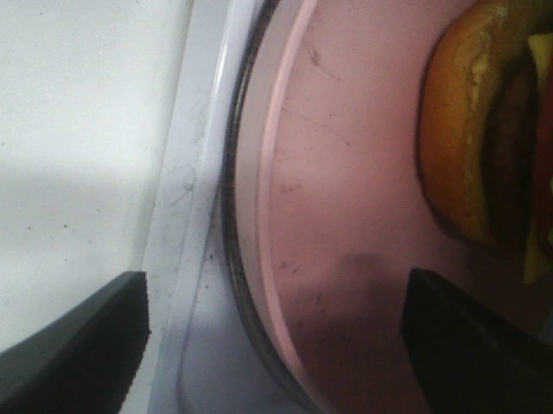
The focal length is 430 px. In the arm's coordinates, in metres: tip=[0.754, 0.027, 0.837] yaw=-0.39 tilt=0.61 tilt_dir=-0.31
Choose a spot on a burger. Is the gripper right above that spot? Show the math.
Burger: at (484, 128)
Going straight down, the gripper lands at: (229, 265)
Offset right in the picture ≈ 0.085 m
Offset up in the picture ≈ 0.041 m
Picture right, in the arm's axes = (cos(yaw), sin(yaw)) = (cos(-0.39), sin(-0.39)) = (0.925, -0.380)
Picture up, in the arm's axes = (-sin(yaw), cos(yaw)) = (0.380, 0.925)
Move = offset right × picture right + offset up × picture up = 0.085 × (0.925, -0.380) + 0.041 × (0.380, 0.925) = (0.094, 0.006) m
New position = tip + move = (0.754, 0.027) + (0.094, 0.006) = (0.848, 0.033) m
Length of the move = √(0.094² + 0.006²) = 0.094 m
Lined up (within 0.02 m)? 0.094 ≥ 0.02, so no
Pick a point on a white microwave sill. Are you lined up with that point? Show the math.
White microwave sill: at (194, 215)
Going straight down, the gripper lands at: (229, 265)
Offset right in the picture ≈ -0.010 m
Offset up in the picture ≈ 0.019 m
Picture right, in the arm's axes = (cos(yaw), sin(yaw)) = (cos(-0.39), sin(-0.39)) = (0.925, -0.380)
Picture up, in the arm's axes = (-sin(yaw), cos(yaw)) = (0.380, 0.925)
Move = offset right × picture right + offset up × picture up = -0.010 × (0.925, -0.380) + 0.019 × (0.380, 0.925) = (-0.002, 0.021) m
New position = tip + move = (0.754, 0.027) + (-0.002, 0.021) = (0.752, 0.048) m
Length of the move = √((-0.002)² + 0.021²) = 0.021 m
Lined up (within 0.02 m)? 0.021 ≥ 0.02, so no
